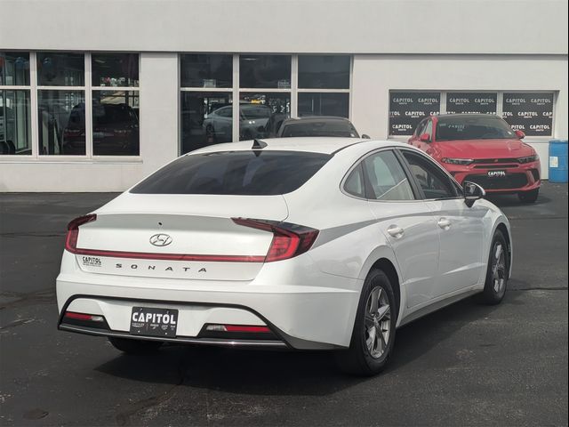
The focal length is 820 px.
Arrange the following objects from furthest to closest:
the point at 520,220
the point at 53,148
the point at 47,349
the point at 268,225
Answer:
1. the point at 53,148
2. the point at 520,220
3. the point at 47,349
4. the point at 268,225

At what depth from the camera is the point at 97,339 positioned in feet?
20.4

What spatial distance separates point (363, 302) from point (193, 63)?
14.8 meters

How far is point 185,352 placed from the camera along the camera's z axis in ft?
19.2

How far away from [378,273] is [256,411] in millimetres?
1225

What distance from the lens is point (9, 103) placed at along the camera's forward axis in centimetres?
1895

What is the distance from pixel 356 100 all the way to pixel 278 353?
1396 centimetres

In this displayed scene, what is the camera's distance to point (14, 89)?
18.9 m

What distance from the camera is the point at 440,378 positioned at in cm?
511

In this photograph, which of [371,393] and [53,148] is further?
[53,148]

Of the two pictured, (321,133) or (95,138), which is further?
(95,138)

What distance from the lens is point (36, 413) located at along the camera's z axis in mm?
4598

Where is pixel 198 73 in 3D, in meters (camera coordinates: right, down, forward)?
(-1.99, -3.26, 19.05)

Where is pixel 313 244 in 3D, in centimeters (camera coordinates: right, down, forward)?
(17, 18, 472)

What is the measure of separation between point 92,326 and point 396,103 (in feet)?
50.4

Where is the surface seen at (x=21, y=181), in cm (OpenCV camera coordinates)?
(-594, -71, 1853)

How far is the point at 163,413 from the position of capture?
4.57 meters

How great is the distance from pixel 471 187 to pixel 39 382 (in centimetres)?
372

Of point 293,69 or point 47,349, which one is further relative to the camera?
point 293,69

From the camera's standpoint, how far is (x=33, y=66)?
736 inches

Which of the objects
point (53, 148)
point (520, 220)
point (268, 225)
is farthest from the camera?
point (53, 148)

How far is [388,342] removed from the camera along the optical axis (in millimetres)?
5336

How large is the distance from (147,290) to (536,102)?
1675 centimetres
